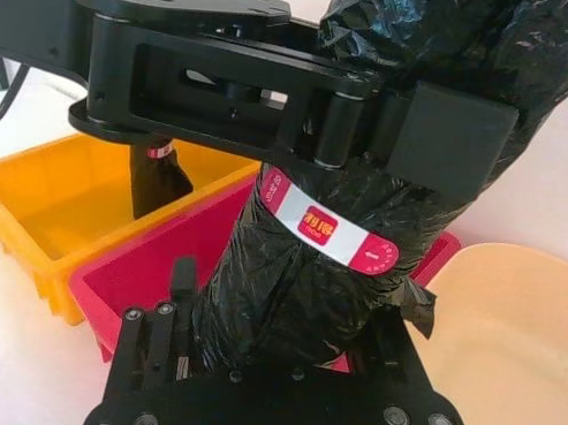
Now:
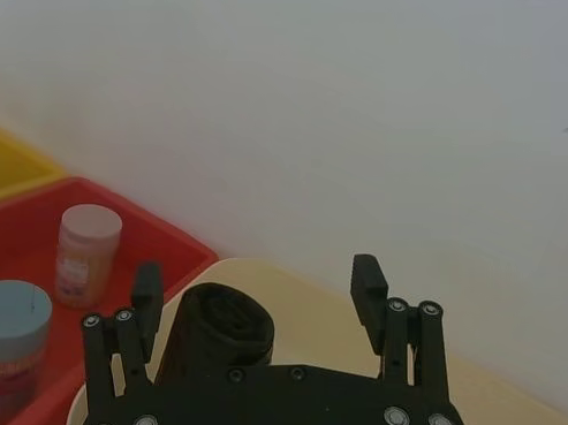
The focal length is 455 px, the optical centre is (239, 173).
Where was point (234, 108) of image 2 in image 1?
hidden
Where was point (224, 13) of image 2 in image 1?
out of view
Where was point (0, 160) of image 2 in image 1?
[212, 150]
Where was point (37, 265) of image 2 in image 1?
hidden
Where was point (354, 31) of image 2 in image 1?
out of view
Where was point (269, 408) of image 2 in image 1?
on the gripper
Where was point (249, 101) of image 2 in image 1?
hidden
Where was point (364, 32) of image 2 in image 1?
out of view
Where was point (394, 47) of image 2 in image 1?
out of view
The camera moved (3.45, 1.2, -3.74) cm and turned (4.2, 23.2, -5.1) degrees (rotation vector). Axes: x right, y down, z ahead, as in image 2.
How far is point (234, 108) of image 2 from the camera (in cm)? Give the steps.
Same point in image 1: hidden, so can't triangulate
Depth by eye ~ 39.7 cm
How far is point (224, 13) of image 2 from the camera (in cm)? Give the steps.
Same point in image 1: out of view, so can't triangulate
Depth by eye ~ 37.6 cm
